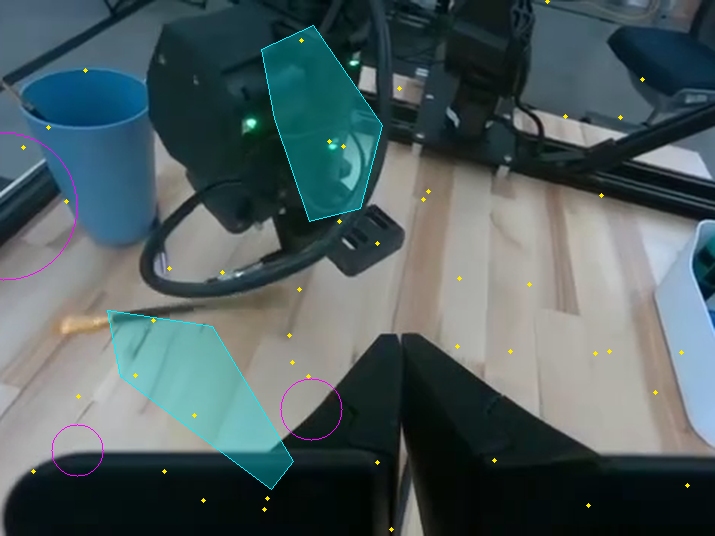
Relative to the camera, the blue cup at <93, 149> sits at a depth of 32.7 centimeters.
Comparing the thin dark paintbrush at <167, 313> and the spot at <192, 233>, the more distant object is the spot at <192, 233>.
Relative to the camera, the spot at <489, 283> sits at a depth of 44.9 centimeters.
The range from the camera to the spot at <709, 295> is 43.8 centimeters.
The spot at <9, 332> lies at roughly 33.9 centimeters from the camera.
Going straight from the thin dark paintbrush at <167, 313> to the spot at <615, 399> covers 36.0 centimeters.
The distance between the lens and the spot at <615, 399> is 38.0 centimeters.
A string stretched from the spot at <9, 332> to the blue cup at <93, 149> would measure 14.3 centimeters.
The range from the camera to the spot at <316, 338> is 37.6 centimeters.
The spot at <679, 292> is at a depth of 42.4 centimeters.
